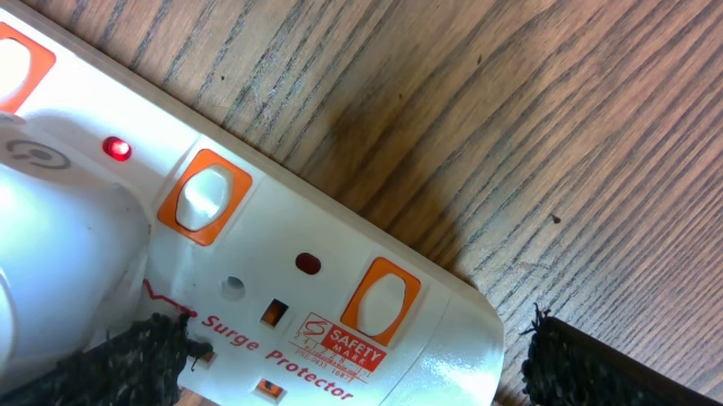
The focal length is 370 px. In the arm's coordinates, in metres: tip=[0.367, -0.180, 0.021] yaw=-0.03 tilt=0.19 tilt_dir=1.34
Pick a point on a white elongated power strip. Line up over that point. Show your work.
White elongated power strip: pixel (340, 323)
Going straight down, the gripper lands at: (356, 321)
Gap right in the picture ~ -0.004 m
Gap up in the picture ~ 0.000 m
Picture right, in the arm's axes = (cos(yaw), sin(yaw)) = (cos(-0.03), sin(-0.03)) = (1.000, -0.030)
Picture up, in the arm's axes = (-sin(yaw), cos(yaw)) = (0.030, 1.000)
Move = gap right * picture right + gap up * picture up = -0.004 * (1.000, -0.030) + 0.000 * (0.030, 1.000) = (-0.004, 0.000) m
New position = tip + move = (0.367, -0.180) + (-0.004, 0.000) = (0.363, -0.180) m
Length of the move = sqrt((-0.004)**2 + 0.000**2) = 0.004 m
Lined up before the move (within 0.02 m)? 0.004 < 0.02, so yes
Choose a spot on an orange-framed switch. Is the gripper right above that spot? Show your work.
Orange-framed switch: pixel (215, 176)
Going straight down, the gripper lands at: (356, 321)
Gap right in the picture ~ -0.036 m
Gap up in the picture ~ 0.040 m
Picture right, in the arm's axes = (cos(yaw), sin(yaw)) = (cos(-0.03), sin(-0.03)) = (1.000, -0.030)
Picture up, in the arm's axes = (-sin(yaw), cos(yaw)) = (0.030, 1.000)
Move = gap right * picture right + gap up * picture up = -0.036 * (1.000, -0.030) + 0.040 * (0.030, 1.000) = (-0.035, 0.041) m
New position = tip + move = (0.367, -0.180) + (-0.035, 0.041) = (0.332, -0.139) m
Length of the move = sqrt((-0.035)**2 + 0.041**2) = 0.054 m
Lined up (within 0.02 m)? 0.054 >= 0.02, so no
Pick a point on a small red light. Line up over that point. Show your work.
Small red light: pixel (116, 147)
Going straight down, the gripper lands at: (356, 321)
Gap right in the picture ~ -0.059 m
Gap up in the picture ~ 0.048 m
Picture right, in the arm's axes = (cos(yaw), sin(yaw)) = (cos(-0.03), sin(-0.03)) = (1.000, -0.030)
Picture up, in the arm's axes = (-sin(yaw), cos(yaw)) = (0.030, 1.000)
Move = gap right * picture right + gap up * picture up = -0.059 * (1.000, -0.030) + 0.048 * (0.030, 1.000) = (-0.058, 0.050) m
New position = tip + move = (0.367, -0.180) + (-0.058, 0.050) = (0.309, -0.130) m
Length of the move = sqrt((-0.058)**2 + 0.050**2) = 0.077 m
Lined up before the move (within 0.02 m)? 0.077 >= 0.02, so no
